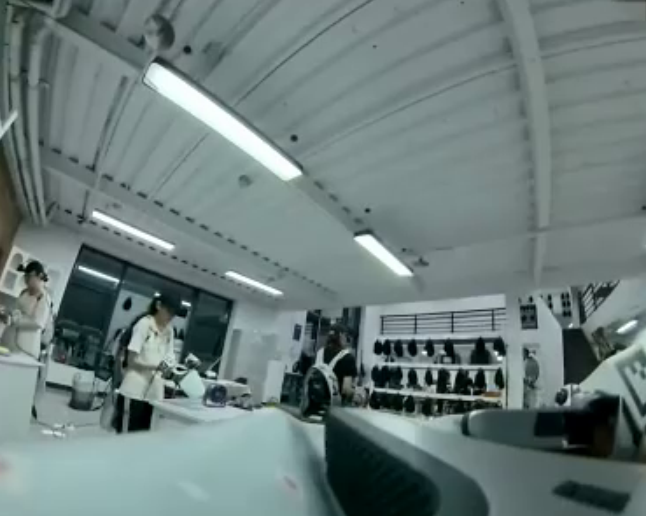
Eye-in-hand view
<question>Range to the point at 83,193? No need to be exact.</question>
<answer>290 centimeters</answer>
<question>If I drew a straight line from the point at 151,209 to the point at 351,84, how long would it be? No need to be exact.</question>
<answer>291 centimeters</answer>
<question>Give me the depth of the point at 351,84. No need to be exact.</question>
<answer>165 centimeters</answer>
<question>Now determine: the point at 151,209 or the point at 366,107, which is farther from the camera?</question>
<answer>the point at 151,209</answer>
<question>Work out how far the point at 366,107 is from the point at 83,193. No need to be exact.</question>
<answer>386 centimeters</answer>
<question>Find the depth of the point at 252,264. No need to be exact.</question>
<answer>431 centimeters</answer>
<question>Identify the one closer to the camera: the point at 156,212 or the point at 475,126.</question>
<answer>the point at 475,126</answer>
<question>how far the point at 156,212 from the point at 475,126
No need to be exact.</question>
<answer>365 centimeters</answer>
